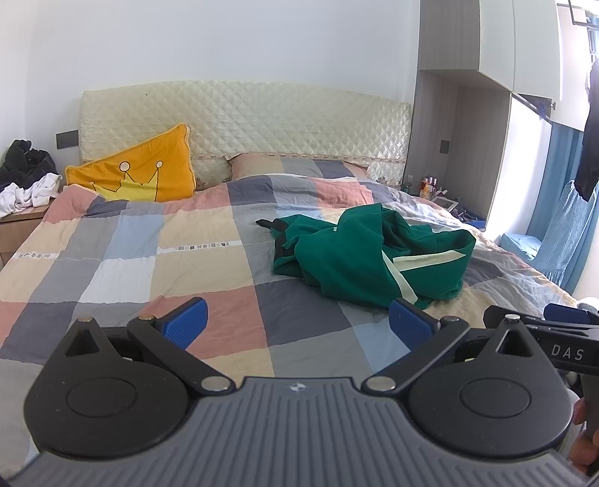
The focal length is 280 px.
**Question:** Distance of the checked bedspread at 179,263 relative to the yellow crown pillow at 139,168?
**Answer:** 64.5 cm

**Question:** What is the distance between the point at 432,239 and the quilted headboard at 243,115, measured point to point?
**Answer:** 103.2 cm

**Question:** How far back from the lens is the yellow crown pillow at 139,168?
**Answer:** 104.5 cm

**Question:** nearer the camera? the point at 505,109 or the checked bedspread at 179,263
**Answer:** the checked bedspread at 179,263

